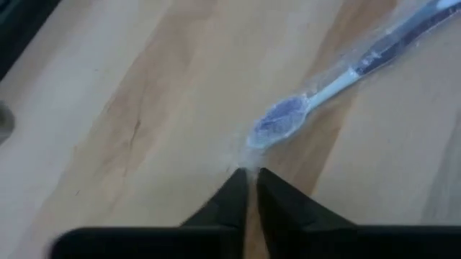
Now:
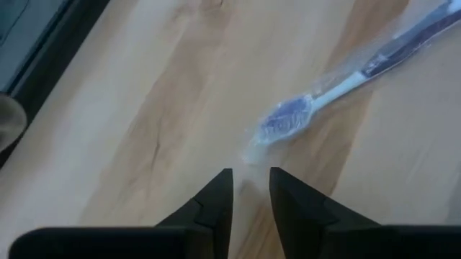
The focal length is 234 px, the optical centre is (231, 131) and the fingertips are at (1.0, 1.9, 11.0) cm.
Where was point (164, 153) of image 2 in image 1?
[145, 131]
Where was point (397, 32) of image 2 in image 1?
[390, 26]
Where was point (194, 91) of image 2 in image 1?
[179, 68]
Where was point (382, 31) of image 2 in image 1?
[373, 26]
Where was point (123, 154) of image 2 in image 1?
[99, 130]
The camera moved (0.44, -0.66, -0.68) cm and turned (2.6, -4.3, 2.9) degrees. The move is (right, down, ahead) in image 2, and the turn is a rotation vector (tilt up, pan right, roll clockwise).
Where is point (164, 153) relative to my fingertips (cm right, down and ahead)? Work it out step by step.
In image 1: (145, 131)
Lens distortion: small
Corrected for the turn = (145, 131) rotated by (-2.6, 4.3, -2.9) degrees = (165, 145)
Parallax in y = 145 - 153 = -8 px, too small to triangulate
Depth ~ 14.2 cm
Right of the camera = (x - centre x) * depth / focal length = (164 - 231) * 14.2 / 234 = -4.1 cm
Down from the camera = (y - centre y) * depth / focal length = (153 - 131) * 14.2 / 234 = 1.3 cm
From the fingertips = (right, down, depth) - fingertips = (-4.1, 1.3, 14.2) - (1.0, 1.9, 11.0) = (-5.1, -0.6, 3.2) cm
Would closing now pinch that exact spot? no
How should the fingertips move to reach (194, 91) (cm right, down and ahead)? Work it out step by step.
In image 1: (179, 68)
Lens distortion: small
Corrected for the turn = (179, 68) rotated by (-2.6, 4.3, -2.9) degrees = (195, 82)
Parallax in y = 82 - 91 = -9 px, too small to triangulate
Depth ~ 14.9 cm
Right of the camera = (x - centre x) * depth / focal length = (194 - 231) * 14.9 / 234 = -2.4 cm
Down from the camera = (y - centre y) * depth / focal length = (91 - 131) * 14.9 / 234 = -2.5 cm
From the fingertips = (right, down, depth) - fingertips = (-2.4, -2.5, 14.9) - (1.0, 1.9, 11.0) = (-3.4, -4.4, 3.9) cm
Would closing now pinch that exact spot? no
